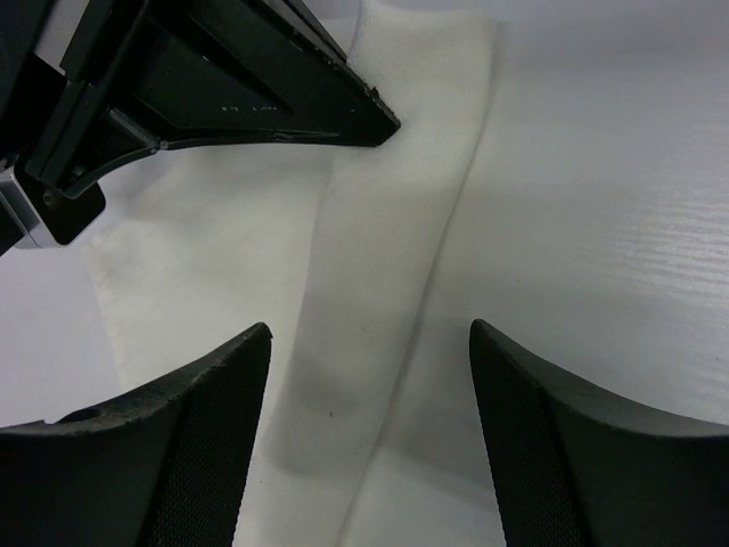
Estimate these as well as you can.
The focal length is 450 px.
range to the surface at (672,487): 2.0 in
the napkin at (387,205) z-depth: 6.4 in
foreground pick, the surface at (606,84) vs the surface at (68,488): the surface at (68,488)
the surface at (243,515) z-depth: 7.9 in
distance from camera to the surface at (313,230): 7.3 in
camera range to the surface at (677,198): 5.0 in
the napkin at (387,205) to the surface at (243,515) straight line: 6.0 in
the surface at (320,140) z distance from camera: 6.1 in
